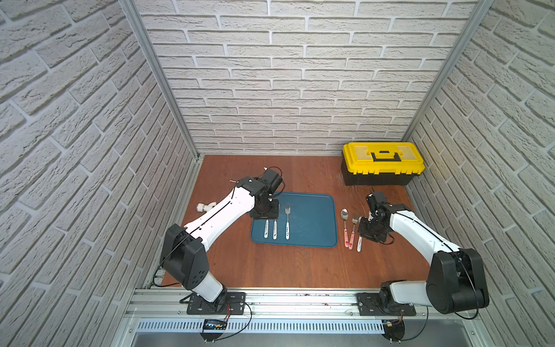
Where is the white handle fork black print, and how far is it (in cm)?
(287, 209), 99.6 cm
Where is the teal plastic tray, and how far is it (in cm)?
(312, 216), 97.8 cm
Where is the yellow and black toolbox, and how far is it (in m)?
(363, 164), 0.977 m
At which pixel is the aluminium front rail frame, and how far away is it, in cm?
(264, 313), 74.5 cm
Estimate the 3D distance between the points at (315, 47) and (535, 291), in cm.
101.6
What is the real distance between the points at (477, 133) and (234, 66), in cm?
94.8
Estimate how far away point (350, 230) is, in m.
0.939
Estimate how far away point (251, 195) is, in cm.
55.8
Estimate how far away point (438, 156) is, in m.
0.924
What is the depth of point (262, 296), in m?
0.783
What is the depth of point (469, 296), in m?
0.427
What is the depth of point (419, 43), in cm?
80.9
